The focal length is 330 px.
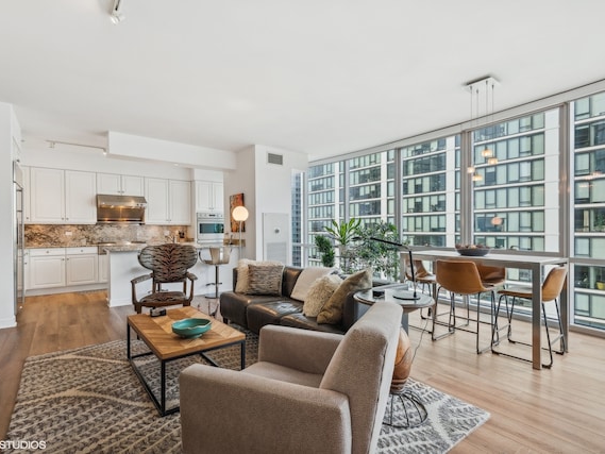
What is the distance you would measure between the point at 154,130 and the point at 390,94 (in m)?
3.48

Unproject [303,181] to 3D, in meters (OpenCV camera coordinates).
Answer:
(0.02, -1.00, 7.12)

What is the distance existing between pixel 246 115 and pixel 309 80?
4.29ft

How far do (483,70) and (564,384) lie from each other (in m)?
2.82

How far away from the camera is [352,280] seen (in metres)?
2.67

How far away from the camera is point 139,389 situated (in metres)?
2.37

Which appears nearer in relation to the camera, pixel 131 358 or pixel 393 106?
pixel 131 358

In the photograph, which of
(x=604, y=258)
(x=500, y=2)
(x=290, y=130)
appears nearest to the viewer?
(x=500, y=2)

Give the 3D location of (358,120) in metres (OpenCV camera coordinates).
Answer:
(0.80, -1.51, 4.67)

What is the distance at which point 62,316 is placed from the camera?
4.41 metres

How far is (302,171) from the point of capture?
6610mm

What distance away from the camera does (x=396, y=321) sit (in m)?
1.40

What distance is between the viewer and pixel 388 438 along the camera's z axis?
1.86m

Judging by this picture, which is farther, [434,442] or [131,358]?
[131,358]

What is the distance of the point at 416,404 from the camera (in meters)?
2.20

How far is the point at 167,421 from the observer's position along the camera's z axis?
199 cm

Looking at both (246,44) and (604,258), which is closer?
(246,44)

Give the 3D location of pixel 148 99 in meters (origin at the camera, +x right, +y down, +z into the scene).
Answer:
(-1.81, -1.50, 3.81)

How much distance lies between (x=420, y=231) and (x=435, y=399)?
11.2 ft

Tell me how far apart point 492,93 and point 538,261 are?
202 cm

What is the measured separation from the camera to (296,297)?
141 inches

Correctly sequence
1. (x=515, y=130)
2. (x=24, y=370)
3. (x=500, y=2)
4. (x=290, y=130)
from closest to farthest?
(x=500, y=2), (x=24, y=370), (x=515, y=130), (x=290, y=130)

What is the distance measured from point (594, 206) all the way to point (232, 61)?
13.6ft
